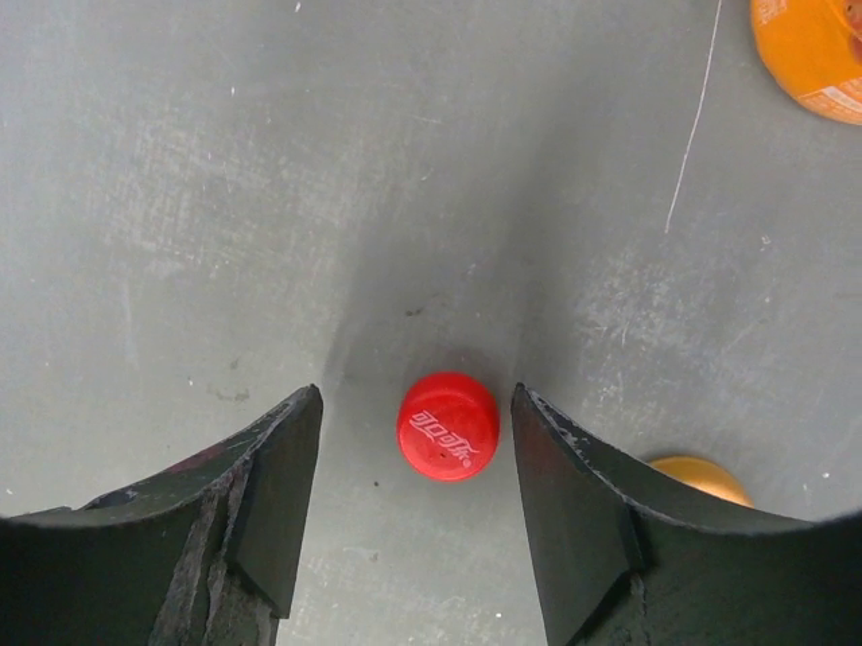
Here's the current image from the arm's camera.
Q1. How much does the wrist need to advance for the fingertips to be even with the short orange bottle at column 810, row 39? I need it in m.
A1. 0.031 m

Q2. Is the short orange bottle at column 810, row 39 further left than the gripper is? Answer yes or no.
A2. no

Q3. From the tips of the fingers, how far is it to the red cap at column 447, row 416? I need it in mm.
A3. 10 mm

